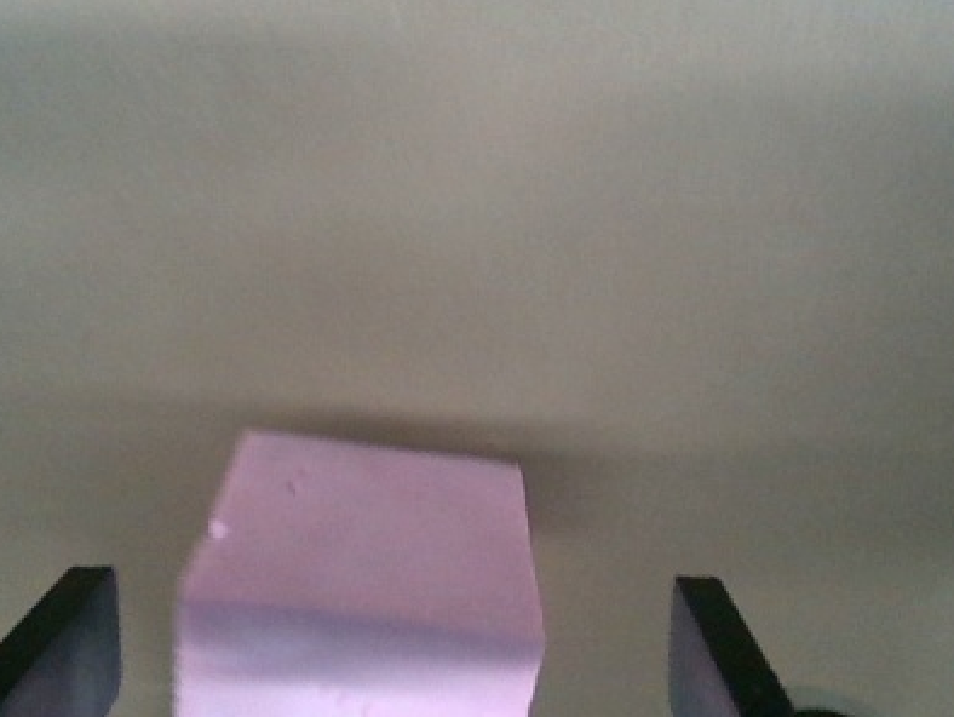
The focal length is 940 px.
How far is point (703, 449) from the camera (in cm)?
20.9
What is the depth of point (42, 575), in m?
0.223
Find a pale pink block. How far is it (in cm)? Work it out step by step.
Pixel: (359, 601)
Edges: (177, 633), (540, 643)
Apparent size = √((540 − 177)² + (643 − 633)²) = 363 px
True size ≈ 5.9 cm
Depth = focal length × true size ÷ apparent size = 940 × 5.9 ÷ 363 = 15.3 cm
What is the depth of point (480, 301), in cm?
19.8
